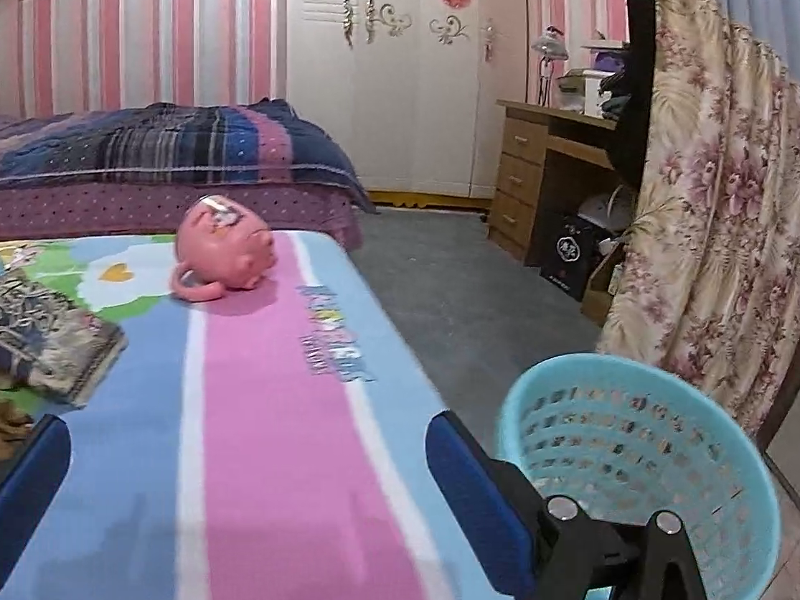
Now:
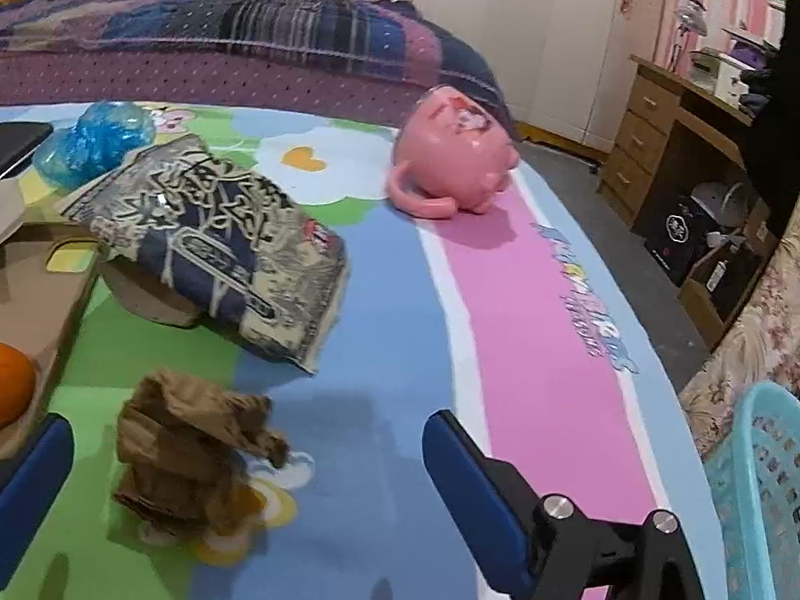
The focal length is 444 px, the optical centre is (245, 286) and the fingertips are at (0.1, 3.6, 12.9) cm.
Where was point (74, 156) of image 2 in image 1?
out of view
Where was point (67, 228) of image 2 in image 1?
out of view
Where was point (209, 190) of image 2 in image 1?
[18, 303]
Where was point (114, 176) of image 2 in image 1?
out of view
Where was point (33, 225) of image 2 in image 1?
out of view
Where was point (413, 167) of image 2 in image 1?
[191, 264]
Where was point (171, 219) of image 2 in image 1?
out of view
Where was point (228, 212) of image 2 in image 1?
[30, 316]
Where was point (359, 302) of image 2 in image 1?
[125, 365]
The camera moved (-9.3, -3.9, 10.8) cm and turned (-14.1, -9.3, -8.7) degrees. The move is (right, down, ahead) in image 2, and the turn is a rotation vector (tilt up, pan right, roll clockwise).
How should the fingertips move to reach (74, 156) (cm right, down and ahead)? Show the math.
Same point in image 1: out of view, so can't triangulate
Depth by eye ≈ 25.0 cm
Right of the camera ≈ -10.5 cm
Down from the camera ≈ -8.0 cm
From the fingertips = (right, down, depth) - fingertips = (-10.5, -8.0, 25.0) - (0.1, 3.6, 12.9) = (-10.6, -11.6, 12.1) cm
Between the fingers? no
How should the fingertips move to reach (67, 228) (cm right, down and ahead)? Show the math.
Same point in image 1: out of view, so can't triangulate
Depth by eye ≈ 24.2 cm
Right of the camera ≈ -10.4 cm
Down from the camera ≈ -3.4 cm
From the fingertips = (right, down, depth) - fingertips = (-10.4, -3.4, 24.2) - (0.1, 3.6, 12.9) = (-10.5, -7.0, 11.3) cm
Between the fingers? no
